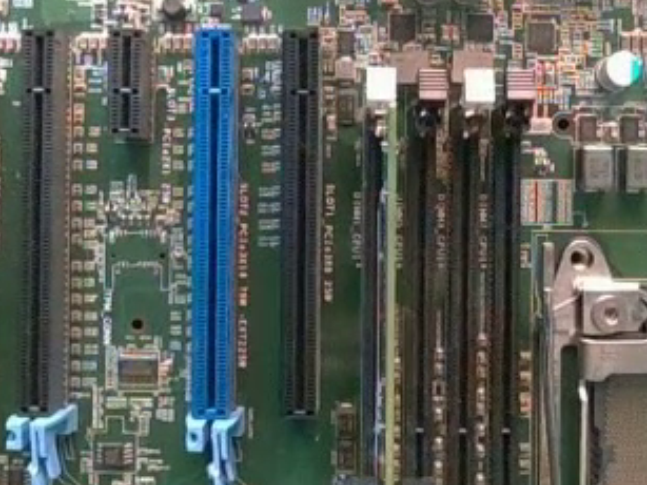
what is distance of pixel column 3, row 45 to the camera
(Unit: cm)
Approx. 20.4 cm.

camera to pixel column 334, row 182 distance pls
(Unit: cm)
Approx. 20.3 cm.

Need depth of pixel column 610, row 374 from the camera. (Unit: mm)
Approx. 196 mm.

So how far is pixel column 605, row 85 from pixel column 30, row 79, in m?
Approx. 0.138 m.

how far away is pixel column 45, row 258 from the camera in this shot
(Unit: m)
Approx. 0.201 m.

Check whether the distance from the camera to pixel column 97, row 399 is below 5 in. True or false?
False.

